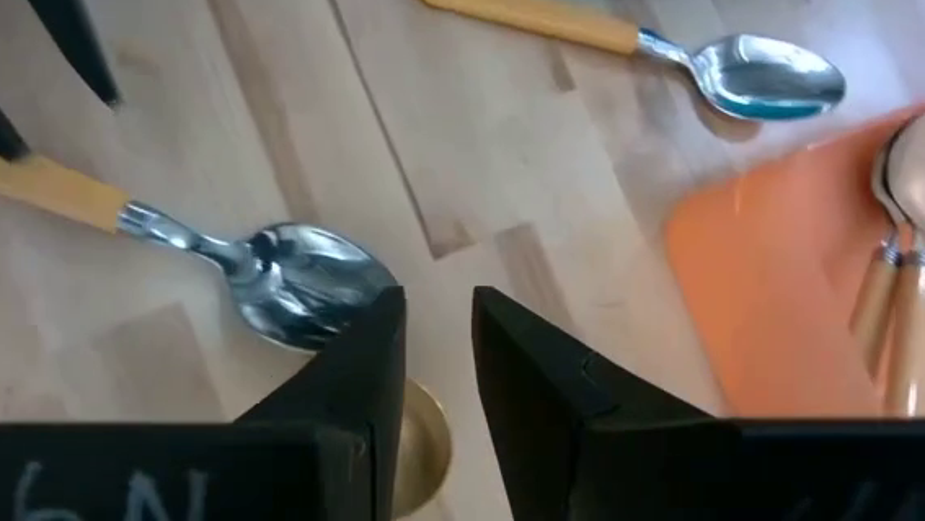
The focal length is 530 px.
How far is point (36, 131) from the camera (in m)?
0.176
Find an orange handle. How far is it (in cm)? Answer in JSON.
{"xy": [904, 347], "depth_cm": 18.9}
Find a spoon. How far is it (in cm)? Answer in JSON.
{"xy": [767, 80], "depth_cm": 22.1}
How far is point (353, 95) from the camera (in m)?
0.203
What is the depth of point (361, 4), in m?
0.210
